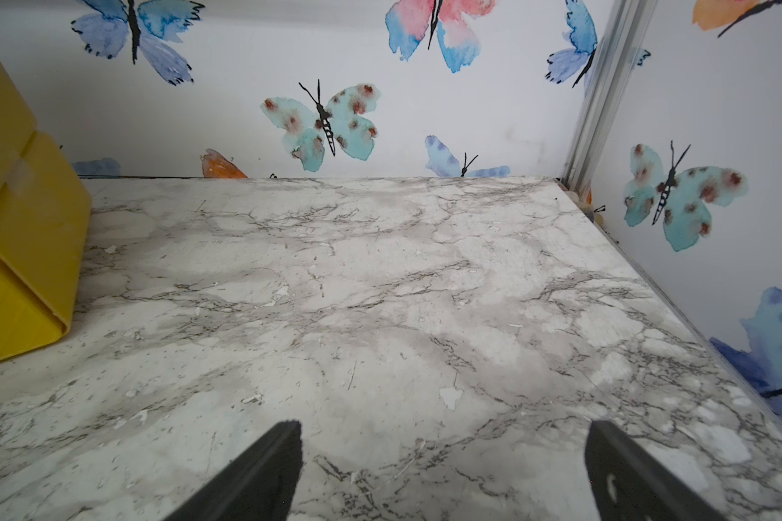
What is the current distance between the fingertips and the marble?
(A) 15.4 centimetres (B) 30.5 centimetres
(A) 15.4 centimetres
